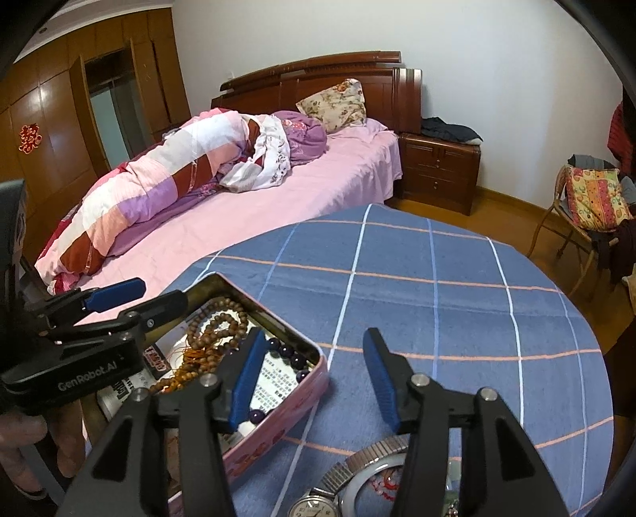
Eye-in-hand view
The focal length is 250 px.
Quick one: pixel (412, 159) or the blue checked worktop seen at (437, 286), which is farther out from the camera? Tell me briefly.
Probably pixel (412, 159).
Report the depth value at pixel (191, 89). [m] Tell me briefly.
Looks like 2.090 m.
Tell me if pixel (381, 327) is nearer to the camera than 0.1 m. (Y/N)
N
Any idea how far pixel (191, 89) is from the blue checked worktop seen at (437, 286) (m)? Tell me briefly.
Roughly 3.323 m in a straight line.
